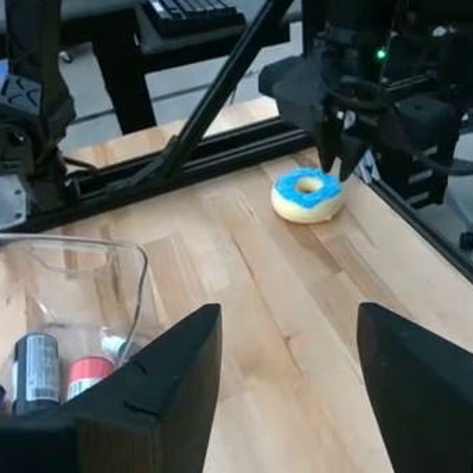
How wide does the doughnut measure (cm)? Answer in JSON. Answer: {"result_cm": 7.7}
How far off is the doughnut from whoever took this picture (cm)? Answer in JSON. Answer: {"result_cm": 49.9}
